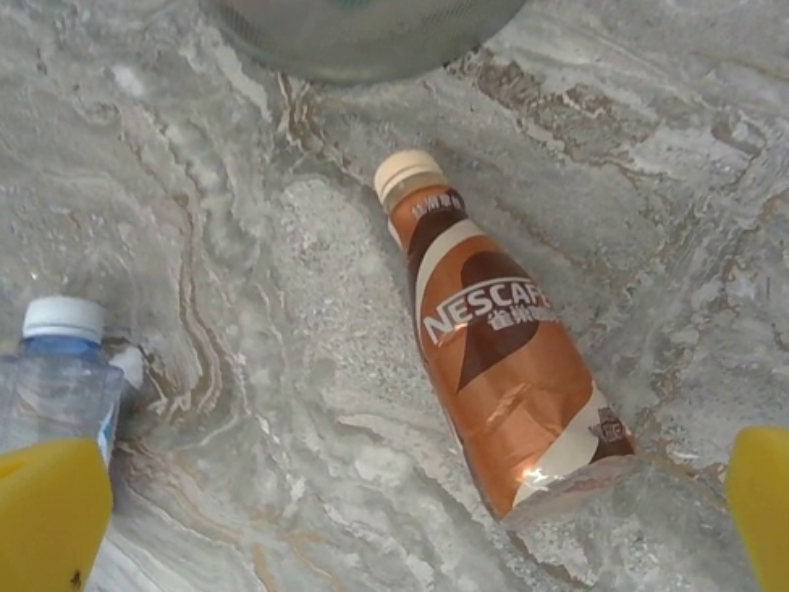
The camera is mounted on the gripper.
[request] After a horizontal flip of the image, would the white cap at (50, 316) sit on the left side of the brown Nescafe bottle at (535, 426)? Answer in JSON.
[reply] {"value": "no"}
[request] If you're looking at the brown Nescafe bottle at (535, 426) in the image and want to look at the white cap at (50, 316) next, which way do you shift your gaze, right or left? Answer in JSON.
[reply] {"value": "left"}
